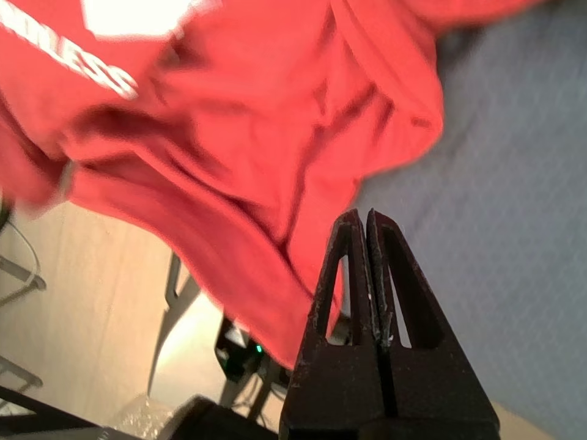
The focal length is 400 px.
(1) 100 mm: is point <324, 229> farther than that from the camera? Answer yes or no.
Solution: yes
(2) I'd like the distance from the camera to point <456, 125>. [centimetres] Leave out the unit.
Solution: 16.7
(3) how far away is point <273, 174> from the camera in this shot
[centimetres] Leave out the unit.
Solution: 18.9
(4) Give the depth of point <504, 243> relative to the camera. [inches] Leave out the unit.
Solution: 7.1
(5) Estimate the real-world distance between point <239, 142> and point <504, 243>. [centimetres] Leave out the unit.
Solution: 13.6
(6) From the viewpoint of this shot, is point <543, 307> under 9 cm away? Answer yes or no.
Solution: no
